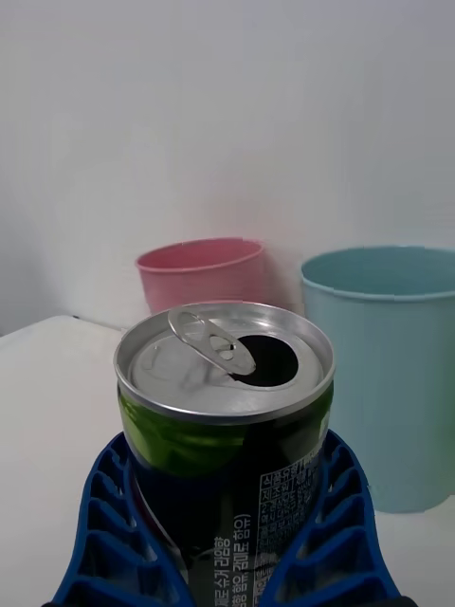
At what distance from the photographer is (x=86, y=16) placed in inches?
22.30

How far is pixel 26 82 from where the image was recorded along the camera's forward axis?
720 millimetres

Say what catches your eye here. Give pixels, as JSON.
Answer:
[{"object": "can", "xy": [228, 417]}]

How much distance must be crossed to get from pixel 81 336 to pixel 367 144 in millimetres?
691

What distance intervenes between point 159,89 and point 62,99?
0.831 feet

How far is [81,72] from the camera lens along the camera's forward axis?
0.616 meters

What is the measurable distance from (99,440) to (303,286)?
351 millimetres

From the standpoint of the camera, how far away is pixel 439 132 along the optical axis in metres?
0.352

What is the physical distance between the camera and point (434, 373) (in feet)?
0.957

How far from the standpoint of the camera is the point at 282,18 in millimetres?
401

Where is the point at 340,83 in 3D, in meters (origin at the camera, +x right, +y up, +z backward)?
(0.124, 0.235, -0.390)

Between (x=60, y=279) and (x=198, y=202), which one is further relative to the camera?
(x=60, y=279)

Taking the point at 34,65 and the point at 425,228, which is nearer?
the point at 425,228

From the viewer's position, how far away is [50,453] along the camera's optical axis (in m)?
0.480

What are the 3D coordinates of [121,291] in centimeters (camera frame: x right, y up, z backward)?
(-20.9, 3.0, -76.7)

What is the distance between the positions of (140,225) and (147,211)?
0.113ft

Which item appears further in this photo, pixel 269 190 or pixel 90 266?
pixel 90 266

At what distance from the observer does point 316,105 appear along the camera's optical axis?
1.351ft
